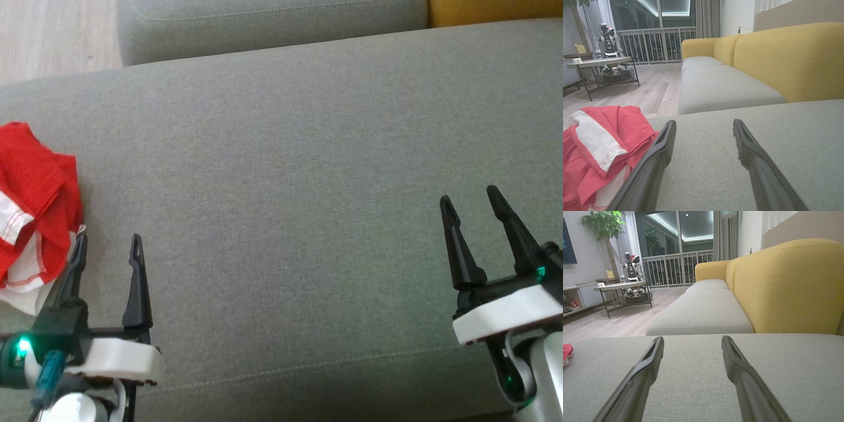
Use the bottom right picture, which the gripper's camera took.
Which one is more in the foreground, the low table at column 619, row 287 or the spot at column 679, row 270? the low table at column 619, row 287
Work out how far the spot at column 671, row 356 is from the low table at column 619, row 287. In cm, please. 188.7 centimeters
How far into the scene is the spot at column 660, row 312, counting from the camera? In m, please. 2.049 meters
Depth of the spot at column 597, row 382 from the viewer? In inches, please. 12.1 inches
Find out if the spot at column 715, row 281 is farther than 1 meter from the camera yes
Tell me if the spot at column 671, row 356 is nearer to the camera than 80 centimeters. yes
